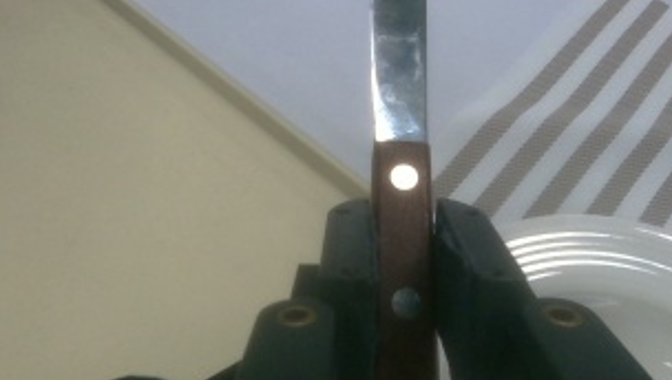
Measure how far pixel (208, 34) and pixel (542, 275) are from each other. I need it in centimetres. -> About 22.8 cm
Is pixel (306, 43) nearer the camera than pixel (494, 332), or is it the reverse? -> Pixel (494, 332)
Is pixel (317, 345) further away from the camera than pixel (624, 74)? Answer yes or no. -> No
